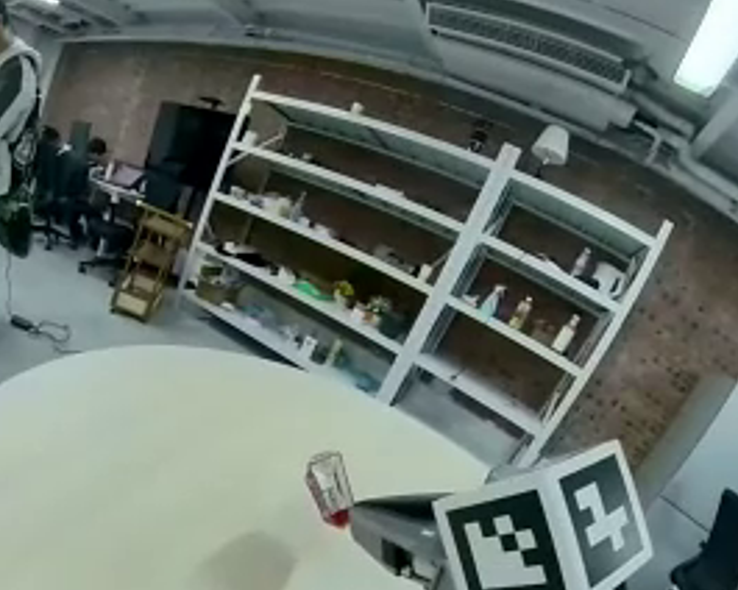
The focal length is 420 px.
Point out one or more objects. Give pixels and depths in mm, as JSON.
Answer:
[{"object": "carton", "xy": [332, 491], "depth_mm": 318}, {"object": "table", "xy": [68, 502], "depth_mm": 268}]

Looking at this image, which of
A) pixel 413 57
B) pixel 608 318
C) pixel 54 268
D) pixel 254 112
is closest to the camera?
pixel 608 318

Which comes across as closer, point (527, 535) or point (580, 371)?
point (527, 535)

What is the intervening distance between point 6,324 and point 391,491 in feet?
7.745

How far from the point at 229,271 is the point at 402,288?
1.419 m

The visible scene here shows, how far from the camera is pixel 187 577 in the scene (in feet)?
0.861

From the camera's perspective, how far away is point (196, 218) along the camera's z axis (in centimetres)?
385.6

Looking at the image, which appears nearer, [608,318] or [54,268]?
[608,318]

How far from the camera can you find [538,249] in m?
3.042

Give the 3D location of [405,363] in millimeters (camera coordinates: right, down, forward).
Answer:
(236, 424, 2685)

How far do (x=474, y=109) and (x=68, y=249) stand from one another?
3870 mm

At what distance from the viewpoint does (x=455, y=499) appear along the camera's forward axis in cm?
19.5

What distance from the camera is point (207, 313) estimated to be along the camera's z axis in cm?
353.0

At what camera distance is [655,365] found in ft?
9.040

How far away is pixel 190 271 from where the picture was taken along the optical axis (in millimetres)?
3446

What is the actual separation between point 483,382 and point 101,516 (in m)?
2.987

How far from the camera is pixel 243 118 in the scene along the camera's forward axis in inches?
127.87

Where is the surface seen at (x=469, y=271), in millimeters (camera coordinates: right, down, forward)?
(664, -166, 2907)
